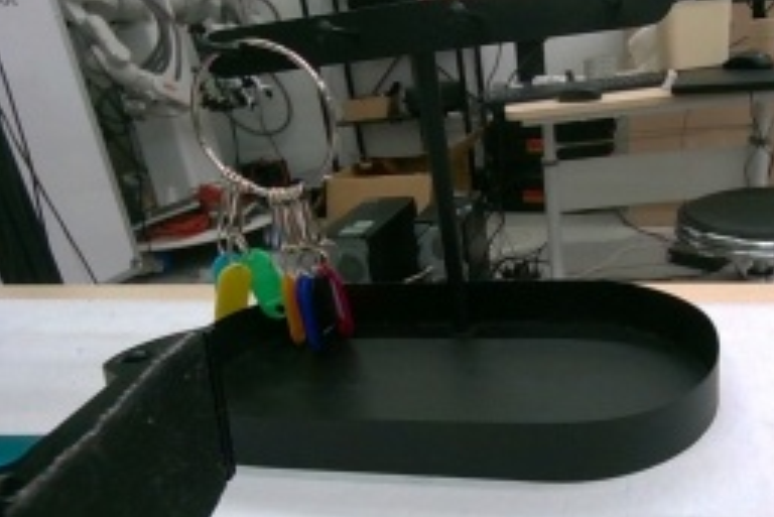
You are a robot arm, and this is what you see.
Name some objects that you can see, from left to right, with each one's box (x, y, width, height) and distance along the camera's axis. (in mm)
colorful plastic key tag: [215, 260, 36, 60]; 409 mm
colorful plastic key tag: [245, 248, 39, 69]; 406 mm
colorful plastic key tag: [281, 275, 24, 70]; 406 mm
colorful plastic key tag: [296, 275, 31, 76]; 417 mm
colorful plastic key tag: [317, 263, 37, 76]; 427 mm
cardboard box: [327, 133, 154, 88]; 2792 mm
cardboard box: [342, 97, 57, 27]; 3214 mm
black keyboard: [484, 73, 184, 33]; 1579 mm

